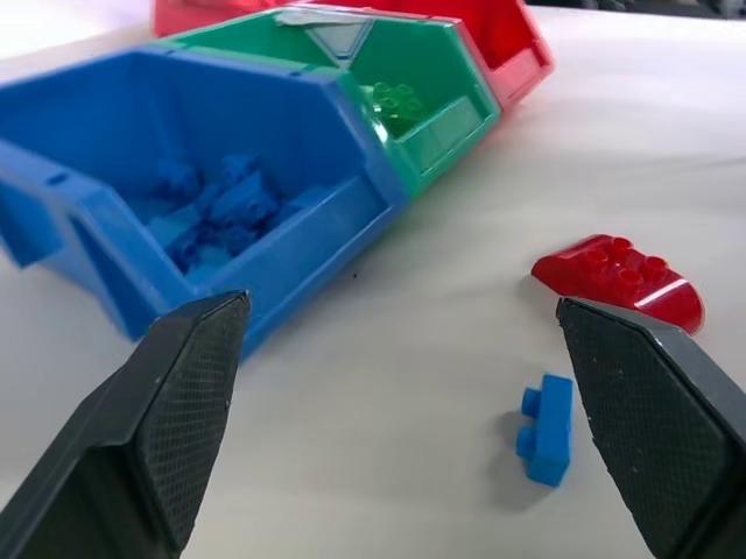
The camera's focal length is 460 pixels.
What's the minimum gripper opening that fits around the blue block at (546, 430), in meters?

roughly 0.016 meters

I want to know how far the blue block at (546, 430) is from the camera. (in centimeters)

About 14.4 centimeters from the camera.

